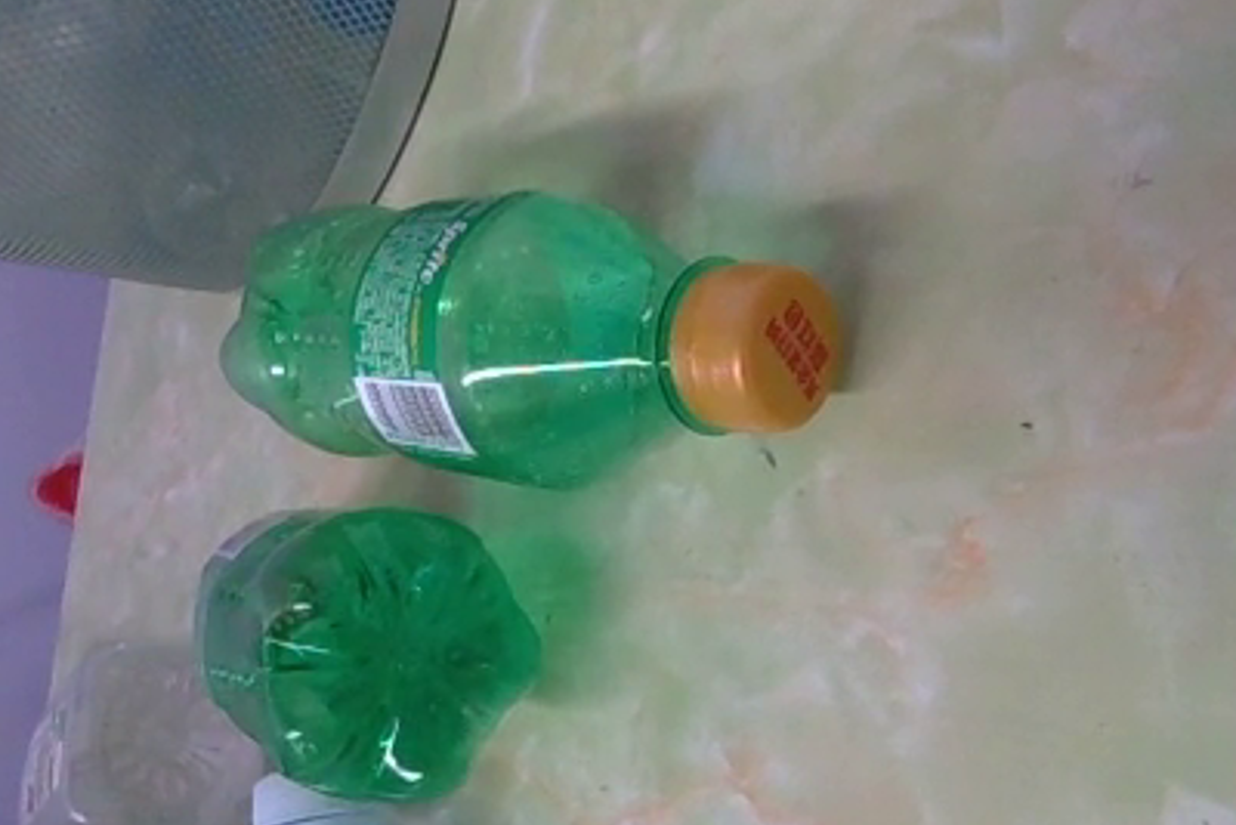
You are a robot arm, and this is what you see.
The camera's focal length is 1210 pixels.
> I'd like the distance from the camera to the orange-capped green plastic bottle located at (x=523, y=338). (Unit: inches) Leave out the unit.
8.8
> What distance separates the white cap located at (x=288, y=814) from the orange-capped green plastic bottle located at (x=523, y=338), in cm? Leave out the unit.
14.4
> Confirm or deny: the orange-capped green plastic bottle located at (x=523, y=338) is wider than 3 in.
No
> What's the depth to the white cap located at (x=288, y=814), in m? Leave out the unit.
0.290
